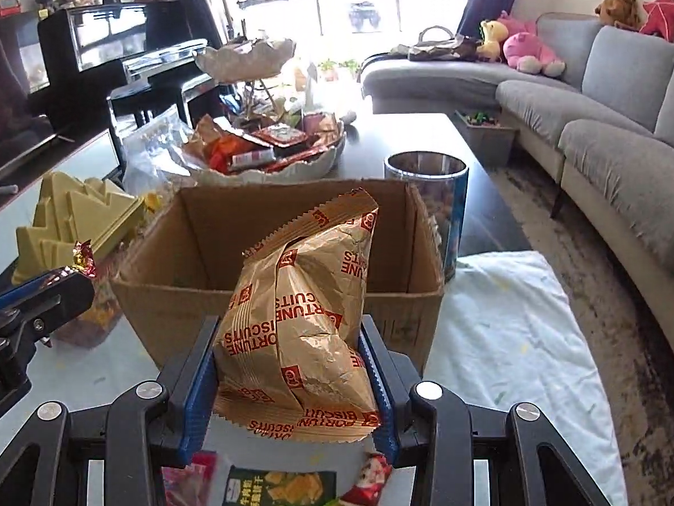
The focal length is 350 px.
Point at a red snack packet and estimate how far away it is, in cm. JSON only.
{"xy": [187, 488], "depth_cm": 21.6}
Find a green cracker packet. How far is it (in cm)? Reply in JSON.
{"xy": [256, 495], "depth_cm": 21.2}
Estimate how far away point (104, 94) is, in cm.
148.5
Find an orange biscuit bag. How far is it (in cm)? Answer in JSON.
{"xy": [290, 370], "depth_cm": 8.1}
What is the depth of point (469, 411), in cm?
6.7
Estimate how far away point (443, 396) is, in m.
0.070
